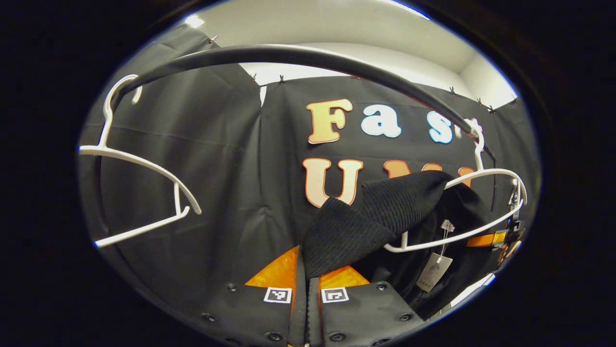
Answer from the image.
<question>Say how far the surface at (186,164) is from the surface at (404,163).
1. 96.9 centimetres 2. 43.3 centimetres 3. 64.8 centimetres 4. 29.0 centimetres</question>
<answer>1</answer>
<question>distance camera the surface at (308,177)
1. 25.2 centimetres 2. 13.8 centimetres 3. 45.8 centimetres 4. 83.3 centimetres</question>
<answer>4</answer>
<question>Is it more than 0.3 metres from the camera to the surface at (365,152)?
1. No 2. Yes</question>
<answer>2</answer>
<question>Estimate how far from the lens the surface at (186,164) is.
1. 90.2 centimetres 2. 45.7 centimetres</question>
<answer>2</answer>
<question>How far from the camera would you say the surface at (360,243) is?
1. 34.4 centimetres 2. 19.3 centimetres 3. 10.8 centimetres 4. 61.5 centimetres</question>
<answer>3</answer>
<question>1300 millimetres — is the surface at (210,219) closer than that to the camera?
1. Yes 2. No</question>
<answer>1</answer>
